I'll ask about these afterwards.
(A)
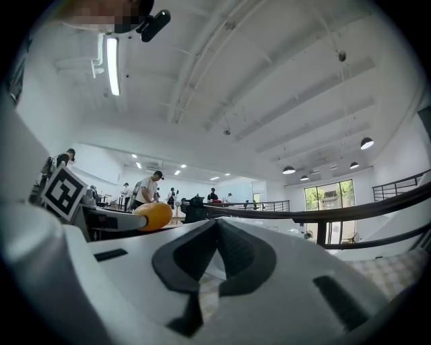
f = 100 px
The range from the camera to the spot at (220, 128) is 3.6 meters.
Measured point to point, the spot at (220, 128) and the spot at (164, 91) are 2.2 meters apart.
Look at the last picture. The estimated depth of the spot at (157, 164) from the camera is 5.7 meters.
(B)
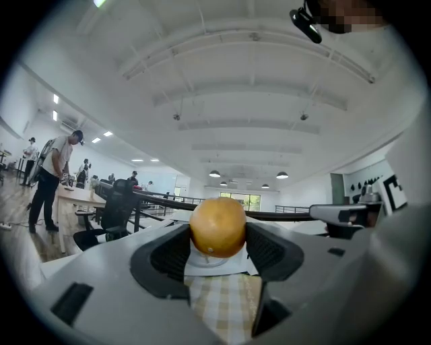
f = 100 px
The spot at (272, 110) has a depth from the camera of 2.6 meters.
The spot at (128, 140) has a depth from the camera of 2.2 meters.
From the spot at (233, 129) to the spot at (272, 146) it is 2.1 meters.
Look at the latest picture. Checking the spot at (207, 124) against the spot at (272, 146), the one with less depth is the spot at (207, 124).
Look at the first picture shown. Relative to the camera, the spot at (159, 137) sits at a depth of 2.8 meters.
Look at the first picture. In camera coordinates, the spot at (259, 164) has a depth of 5.1 meters.
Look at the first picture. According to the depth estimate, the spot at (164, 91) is 2.0 meters from the camera.
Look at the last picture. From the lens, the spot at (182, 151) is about 4.7 meters away.
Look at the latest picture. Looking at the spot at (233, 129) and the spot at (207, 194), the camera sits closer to the spot at (233, 129).
